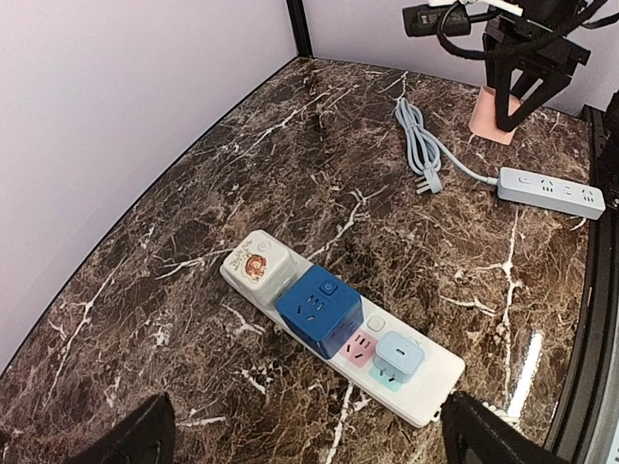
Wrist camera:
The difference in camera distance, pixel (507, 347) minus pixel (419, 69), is -42.7 cm.
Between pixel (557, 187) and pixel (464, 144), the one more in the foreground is pixel (557, 187).
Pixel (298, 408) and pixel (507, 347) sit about 23.9 cm from each other.
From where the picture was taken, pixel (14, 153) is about 37.6 cm away.
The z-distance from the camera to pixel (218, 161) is 60.1 cm.
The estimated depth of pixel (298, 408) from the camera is 32.9 cm.
